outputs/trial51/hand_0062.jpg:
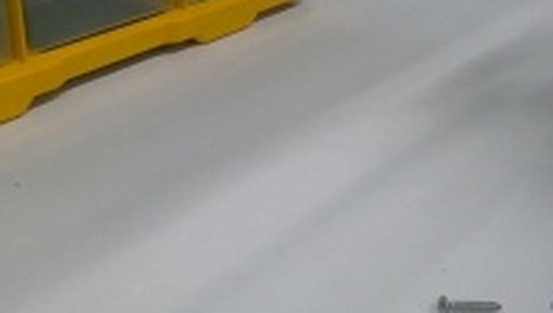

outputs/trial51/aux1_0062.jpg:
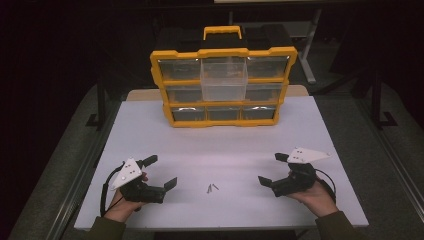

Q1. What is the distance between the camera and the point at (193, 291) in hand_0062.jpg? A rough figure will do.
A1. 9 inches

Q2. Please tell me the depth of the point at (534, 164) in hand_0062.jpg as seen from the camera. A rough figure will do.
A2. 13 inches

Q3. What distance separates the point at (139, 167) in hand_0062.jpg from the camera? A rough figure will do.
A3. 12 inches

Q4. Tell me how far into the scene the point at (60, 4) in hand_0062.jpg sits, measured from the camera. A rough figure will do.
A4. 13 inches

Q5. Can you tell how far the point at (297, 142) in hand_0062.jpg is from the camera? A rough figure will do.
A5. 13 inches

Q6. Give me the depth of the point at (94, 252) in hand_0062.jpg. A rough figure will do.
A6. 10 inches

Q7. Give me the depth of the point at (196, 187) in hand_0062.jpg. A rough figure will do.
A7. 11 inches

